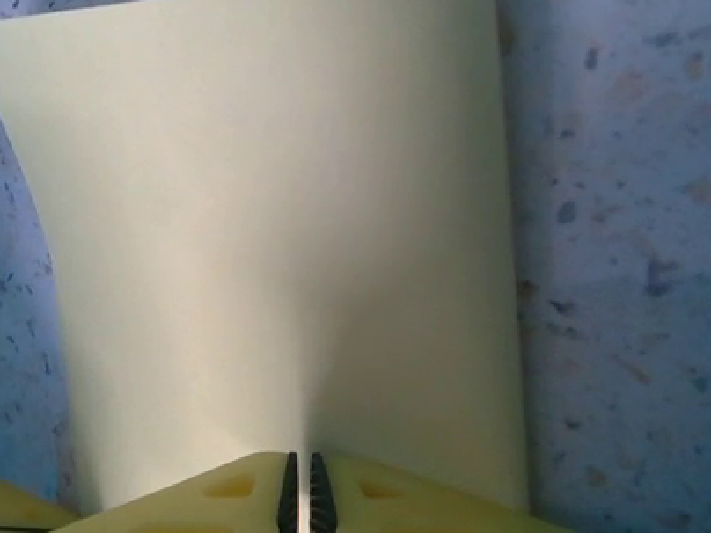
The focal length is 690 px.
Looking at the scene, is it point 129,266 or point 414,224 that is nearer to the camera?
point 414,224

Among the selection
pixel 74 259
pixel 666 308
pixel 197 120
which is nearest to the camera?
pixel 666 308

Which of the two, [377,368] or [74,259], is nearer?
[377,368]

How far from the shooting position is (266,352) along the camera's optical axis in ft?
0.310

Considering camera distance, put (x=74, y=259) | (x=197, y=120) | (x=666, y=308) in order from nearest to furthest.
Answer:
1. (x=666, y=308)
2. (x=197, y=120)
3. (x=74, y=259)

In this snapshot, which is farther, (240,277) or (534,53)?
(240,277)

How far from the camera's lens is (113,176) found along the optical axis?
10.6cm

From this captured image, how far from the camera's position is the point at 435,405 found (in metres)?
0.082

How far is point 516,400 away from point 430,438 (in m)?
0.013

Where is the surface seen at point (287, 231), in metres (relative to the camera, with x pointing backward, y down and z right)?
(-0.086, -0.004, -0.009)

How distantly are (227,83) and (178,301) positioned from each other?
36mm

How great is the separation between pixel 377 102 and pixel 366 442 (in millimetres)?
43

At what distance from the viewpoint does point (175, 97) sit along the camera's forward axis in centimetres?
9.2

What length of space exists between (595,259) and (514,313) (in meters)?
0.011

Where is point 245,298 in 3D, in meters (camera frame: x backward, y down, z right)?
(-0.094, 0.004, -0.015)

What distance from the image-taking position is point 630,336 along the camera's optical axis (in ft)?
0.224

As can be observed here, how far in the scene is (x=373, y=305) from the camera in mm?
83

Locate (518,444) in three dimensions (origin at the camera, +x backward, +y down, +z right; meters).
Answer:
(-0.078, 0.019, 0.018)

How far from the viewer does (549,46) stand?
0.217 ft

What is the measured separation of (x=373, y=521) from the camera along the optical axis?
0.233ft

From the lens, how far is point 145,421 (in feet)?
0.390

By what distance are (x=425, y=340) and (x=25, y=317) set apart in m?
0.096
